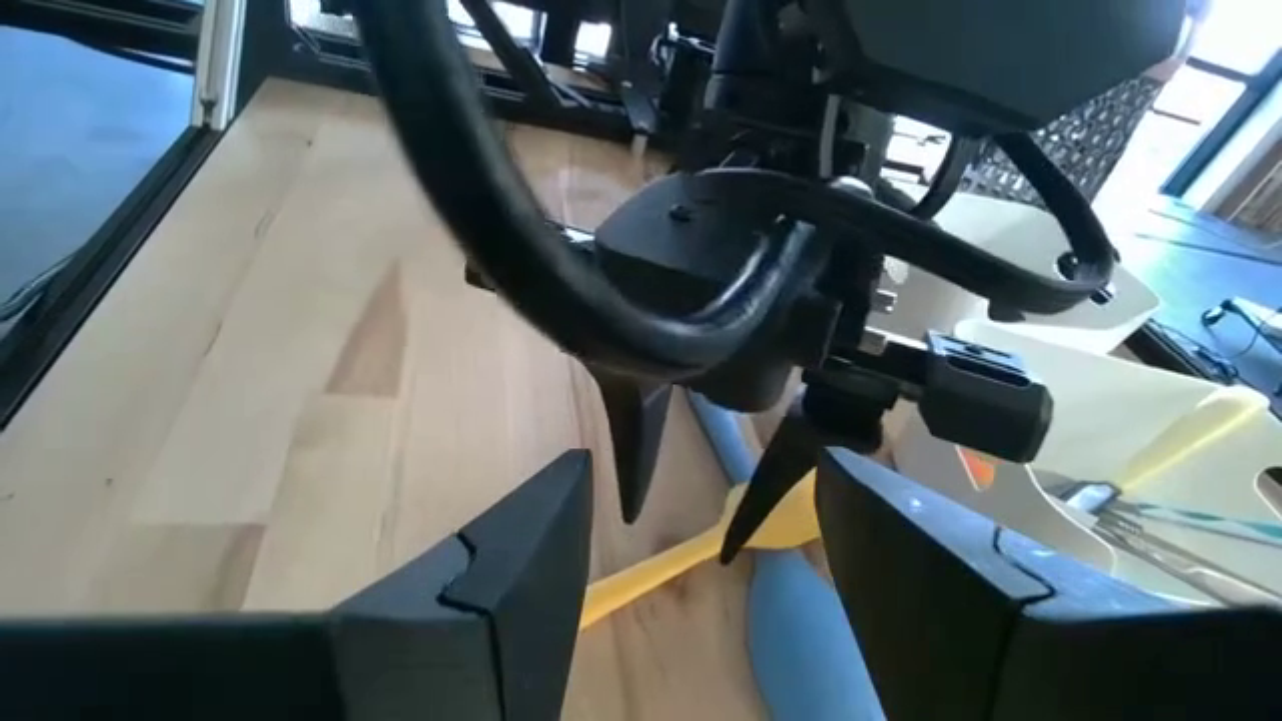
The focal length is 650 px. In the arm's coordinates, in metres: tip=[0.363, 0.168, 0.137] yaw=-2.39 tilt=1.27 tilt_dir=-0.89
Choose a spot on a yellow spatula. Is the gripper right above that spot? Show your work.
Yellow spatula: at (790, 529)
Where the gripper would land: below the picture
Error right in the picture ≈ 0.079 m
Error up in the picture ≈ 0.101 m
Picture right, in the arm's axes = (cos(yaw), sin(yaw)) = (cos(-2.39), sin(-2.39)) = (-0.731, -0.683)
Picture up, in the arm's axes = (-sin(yaw), cos(yaw)) = (0.683, -0.731)
Move = error right × picture right + error up × picture up = 0.079 × (-0.731, -0.683) + 0.101 × (0.683, -0.731) = (0.011, -0.128) m
New position = tip + move = (0.363, 0.168) + (0.011, -0.128) = (0.374, 0.040) m
Length of the move = √(0.011² + (-0.128)²) = 0.128 m
Lined up (within 0.02 m)? 0.128 ≥ 0.02, so no
